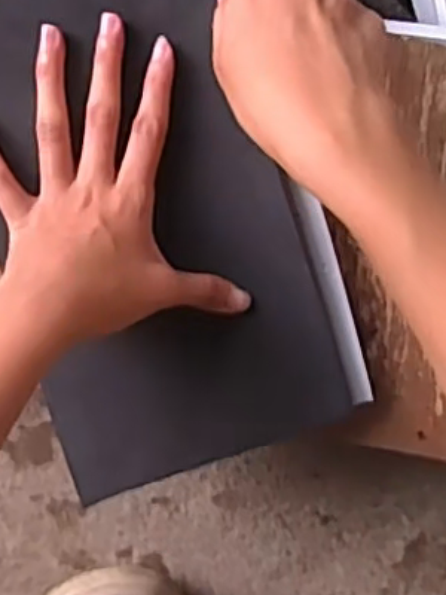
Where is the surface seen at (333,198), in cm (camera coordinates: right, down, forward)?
(4.1, -3.7, 31.8)

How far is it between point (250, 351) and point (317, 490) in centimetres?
15.9

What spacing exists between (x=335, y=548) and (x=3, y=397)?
31.7 cm

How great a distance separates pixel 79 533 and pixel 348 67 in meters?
0.359

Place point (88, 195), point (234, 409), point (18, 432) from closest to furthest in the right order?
point (88, 195), point (234, 409), point (18, 432)

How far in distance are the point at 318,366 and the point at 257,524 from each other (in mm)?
160

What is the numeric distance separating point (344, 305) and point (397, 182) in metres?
0.154

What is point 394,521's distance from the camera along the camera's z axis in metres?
0.573

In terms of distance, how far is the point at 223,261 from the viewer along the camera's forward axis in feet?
1.445

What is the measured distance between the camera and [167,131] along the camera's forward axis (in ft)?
1.396

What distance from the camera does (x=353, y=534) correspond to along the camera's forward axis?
1.877 ft

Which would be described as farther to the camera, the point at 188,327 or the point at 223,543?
the point at 223,543

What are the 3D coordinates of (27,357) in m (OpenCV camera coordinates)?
(-0.077, 0.024, 0.339)

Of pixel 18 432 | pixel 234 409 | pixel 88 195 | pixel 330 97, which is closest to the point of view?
pixel 330 97

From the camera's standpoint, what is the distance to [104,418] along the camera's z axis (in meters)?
0.450

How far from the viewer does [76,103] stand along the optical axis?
1.378 feet

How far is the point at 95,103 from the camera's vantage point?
418 millimetres

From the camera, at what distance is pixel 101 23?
1.366 ft

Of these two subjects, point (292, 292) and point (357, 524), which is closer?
point (292, 292)

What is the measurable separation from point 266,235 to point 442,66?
5.33 inches

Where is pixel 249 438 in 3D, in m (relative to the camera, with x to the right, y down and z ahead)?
(0.014, 0.076, 0.462)

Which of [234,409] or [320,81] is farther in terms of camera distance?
[234,409]

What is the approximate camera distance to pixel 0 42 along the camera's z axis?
0.417 m
